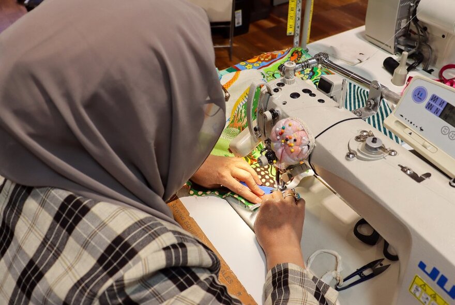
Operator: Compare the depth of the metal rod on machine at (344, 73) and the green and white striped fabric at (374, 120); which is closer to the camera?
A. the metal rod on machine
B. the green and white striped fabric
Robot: A. the metal rod on machine
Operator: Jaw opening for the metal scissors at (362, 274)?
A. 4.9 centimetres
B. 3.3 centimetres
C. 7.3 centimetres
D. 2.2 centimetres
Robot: D. 2.2 centimetres
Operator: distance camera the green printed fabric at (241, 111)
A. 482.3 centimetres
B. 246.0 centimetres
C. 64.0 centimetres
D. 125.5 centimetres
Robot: D. 125.5 centimetres
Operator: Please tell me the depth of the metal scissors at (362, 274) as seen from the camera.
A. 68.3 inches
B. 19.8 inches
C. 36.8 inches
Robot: C. 36.8 inches
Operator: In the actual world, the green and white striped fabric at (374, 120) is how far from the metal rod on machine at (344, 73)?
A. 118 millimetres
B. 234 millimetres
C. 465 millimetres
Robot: B. 234 millimetres
